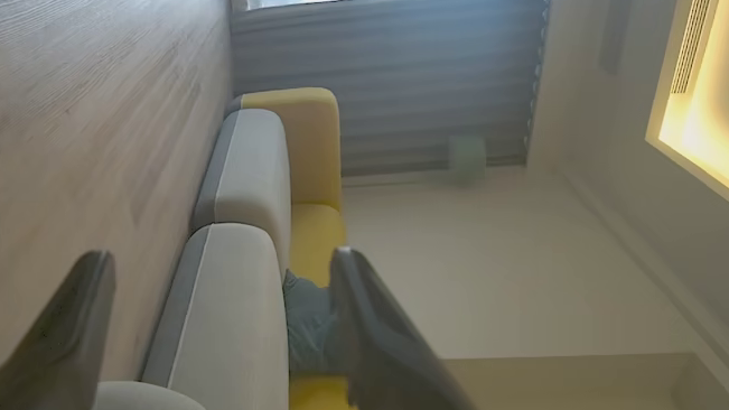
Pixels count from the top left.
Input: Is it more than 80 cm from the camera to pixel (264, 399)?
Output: yes
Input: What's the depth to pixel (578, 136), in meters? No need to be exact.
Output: It's about 3.85 m away.
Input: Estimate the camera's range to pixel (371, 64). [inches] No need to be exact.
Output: Maybe 140 in.
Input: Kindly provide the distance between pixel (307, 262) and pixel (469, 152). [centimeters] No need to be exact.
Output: It's about 169 cm.
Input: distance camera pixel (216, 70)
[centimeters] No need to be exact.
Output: Roughly 269 cm from the viewpoint.
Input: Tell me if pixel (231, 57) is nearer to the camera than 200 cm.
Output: no
